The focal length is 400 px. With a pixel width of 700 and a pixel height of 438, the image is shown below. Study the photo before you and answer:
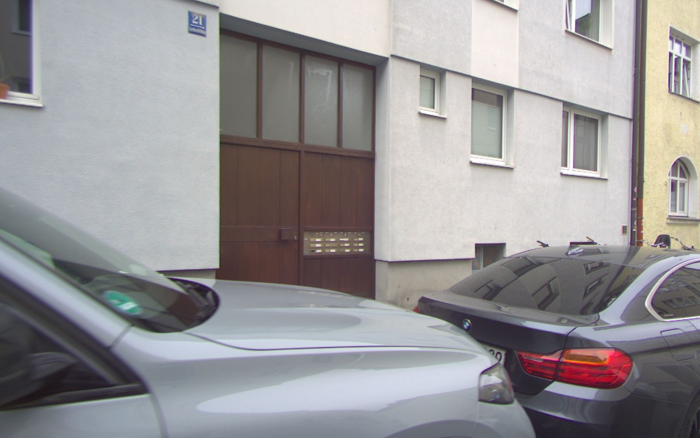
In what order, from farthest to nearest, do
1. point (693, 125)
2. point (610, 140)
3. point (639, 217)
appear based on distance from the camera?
1. point (693, 125)
2. point (639, 217)
3. point (610, 140)

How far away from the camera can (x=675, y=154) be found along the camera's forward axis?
35.2 ft

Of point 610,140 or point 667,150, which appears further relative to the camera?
point 667,150

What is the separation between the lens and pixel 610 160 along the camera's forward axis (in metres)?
8.94

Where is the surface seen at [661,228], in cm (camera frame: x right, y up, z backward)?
(865, -25, -1017)

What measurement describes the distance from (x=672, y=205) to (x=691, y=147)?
165 cm

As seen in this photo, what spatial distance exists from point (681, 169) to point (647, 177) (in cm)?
249

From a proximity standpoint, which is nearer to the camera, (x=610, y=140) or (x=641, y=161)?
(x=610, y=140)

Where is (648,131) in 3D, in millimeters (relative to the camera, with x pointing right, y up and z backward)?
(8033, 2137, -9910)

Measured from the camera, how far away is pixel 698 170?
11.2m

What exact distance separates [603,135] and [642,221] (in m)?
2.66

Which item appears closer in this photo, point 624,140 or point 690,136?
point 624,140

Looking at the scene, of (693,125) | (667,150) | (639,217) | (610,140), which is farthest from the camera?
(693,125)

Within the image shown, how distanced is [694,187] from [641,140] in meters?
3.15

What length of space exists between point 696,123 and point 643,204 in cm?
381

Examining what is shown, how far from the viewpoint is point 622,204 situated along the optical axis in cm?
917

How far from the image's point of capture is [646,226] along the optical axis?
32.1 feet

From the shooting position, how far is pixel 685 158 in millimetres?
10800

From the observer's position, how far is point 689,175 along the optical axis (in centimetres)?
1101

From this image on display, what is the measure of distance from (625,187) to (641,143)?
1443 mm

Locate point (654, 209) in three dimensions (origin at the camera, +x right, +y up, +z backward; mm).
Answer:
(8295, 240, -9991)

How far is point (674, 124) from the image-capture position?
34.3 ft

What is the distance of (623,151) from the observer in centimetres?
918
